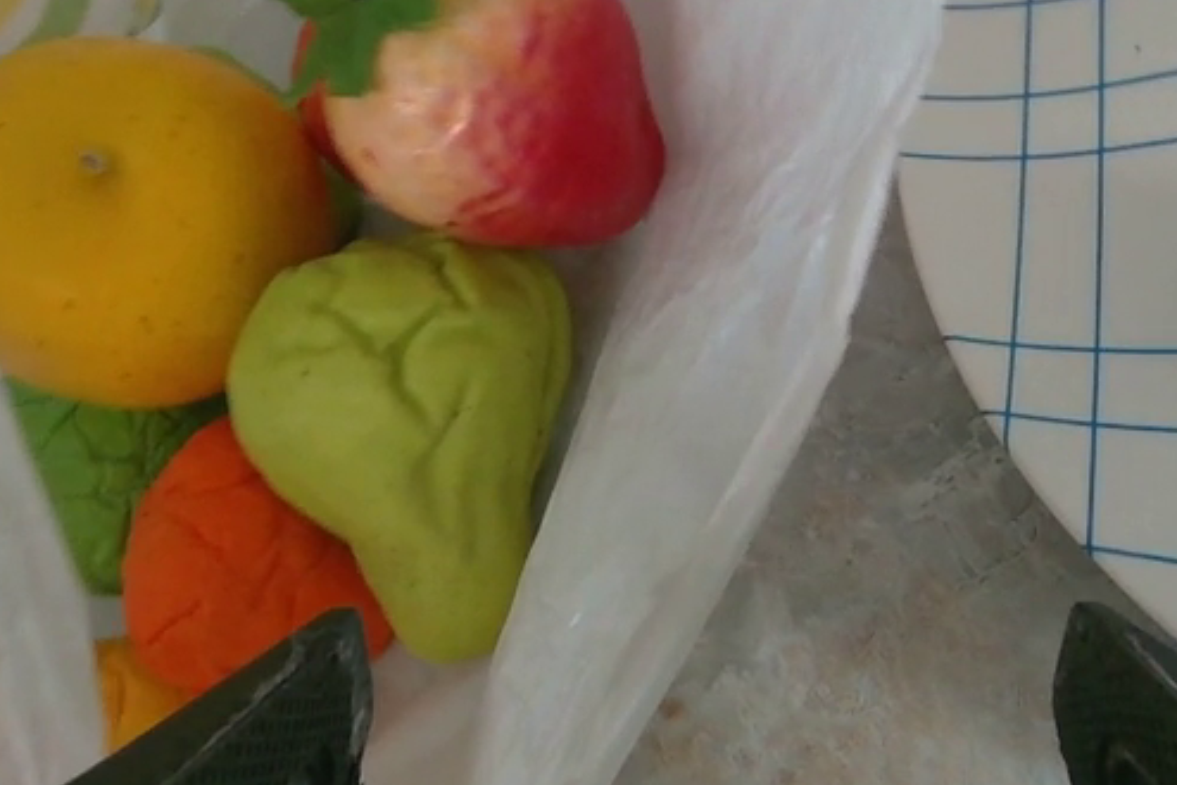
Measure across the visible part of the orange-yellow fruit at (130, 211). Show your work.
Actual span ≈ 7.3 cm
Edges: (130, 41), (130, 407)
Span in pixels = 407 − 41 = 366 px
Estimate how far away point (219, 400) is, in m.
0.21
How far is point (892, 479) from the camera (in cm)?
16.3
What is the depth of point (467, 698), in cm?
20.0
